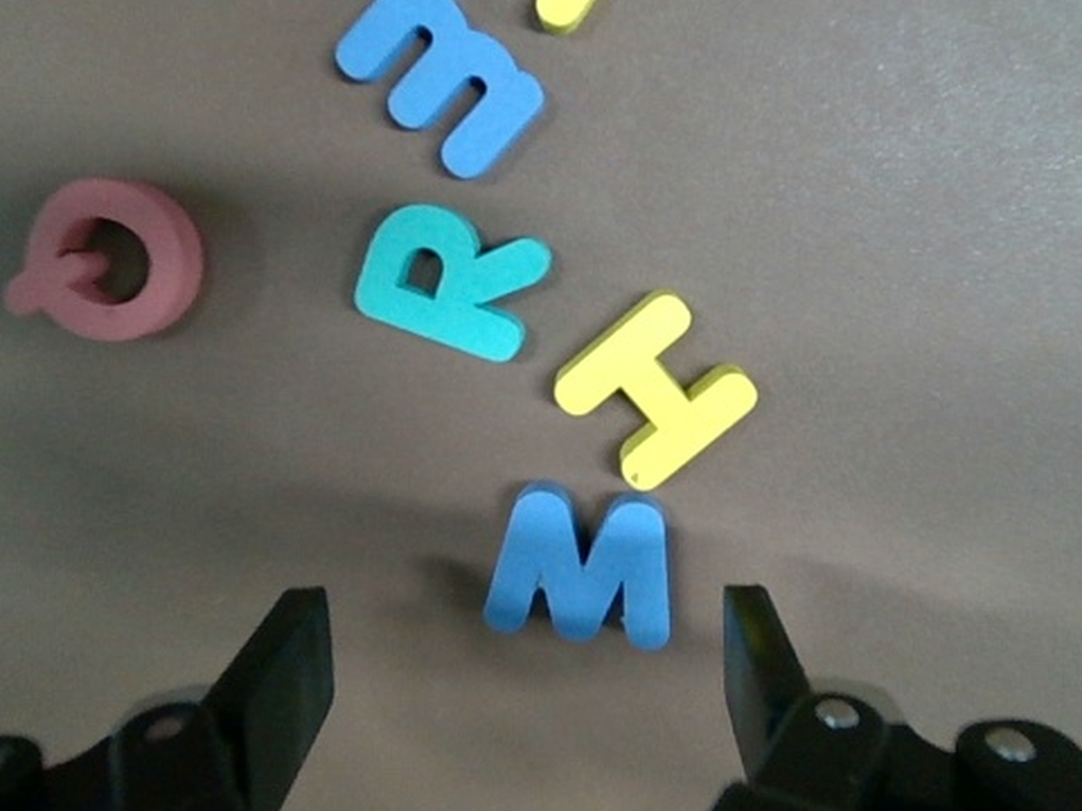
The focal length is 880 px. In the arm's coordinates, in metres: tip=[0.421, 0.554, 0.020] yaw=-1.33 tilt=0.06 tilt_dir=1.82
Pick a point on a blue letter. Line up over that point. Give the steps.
Blue letter: at (627, 557)
Spot straight below the gripper: (534, 582)
Error right in the image ~ 0.019 m
Error up in the image ~ 0.005 m
Image right, in the arm's axes = (cos(yaw), sin(yaw)) = (cos(-1.33), sin(-1.33)) = (0.238, -0.971)
Image up, in the arm's axes = (-sin(yaw), cos(yaw)) = (0.971, 0.238)
Move = error right * image right + error up * image up = 0.019 * (0.238, -0.971) + 0.005 * (0.971, 0.238) = (0.009, -0.017) m
Target = tip + move = (0.421, 0.554) + (0.009, -0.017) = (0.430, 0.537) m
Distance to move = sqrt(0.009**2 + (-0.017)**2) = 0.019 m
Lined up to begin with (within 0.02 m)? 0.019 < 0.02, so yes
